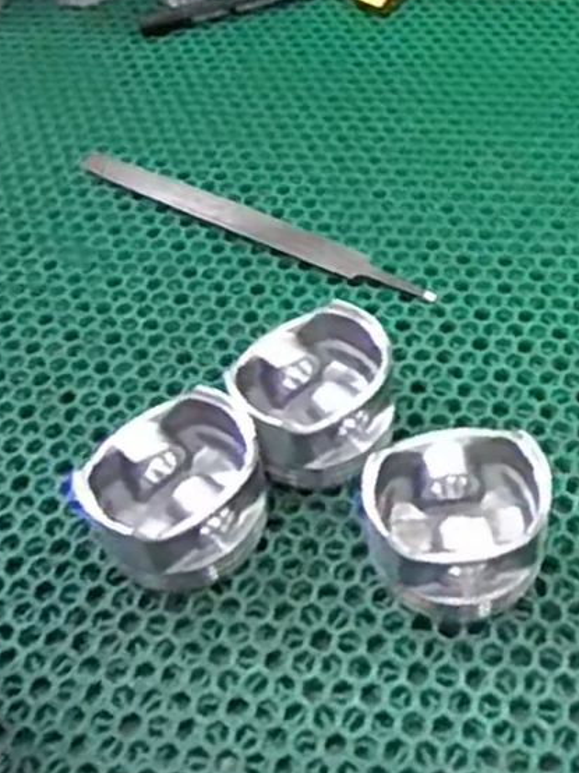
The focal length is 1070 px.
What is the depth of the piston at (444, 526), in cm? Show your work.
Edge pixels: (459, 427), (457, 626)
Actual size ~ 8.6 cm
Apparent size = sqrt((459 - 457)**2 + (626 - 427)**2) = 199 px
Depth = focal length * actual size / apparent size = 1070 * 8.6 / 199 = 46.2 cm
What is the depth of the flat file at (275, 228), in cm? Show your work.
Edge pixels: (84, 158), (436, 299)
Actual size ~ 22.6 cm
Apparent size = sqrt((436 - 84)**2 + (299 - 158)**2) = 379 px
Depth = focal length * actual size / apparent size = 1070 * 22.6 / 379 = 63.8 cm
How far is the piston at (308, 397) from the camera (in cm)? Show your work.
Edge pixels: (328, 304), (327, 491)
Actual size ~ 9.0 cm
Apparent size = sqrt((328 - 327)**2 + (491 - 304)**2) = 187 px
Depth = focal length * actual size / apparent size = 1070 * 9.0 / 187 = 51.5 cm
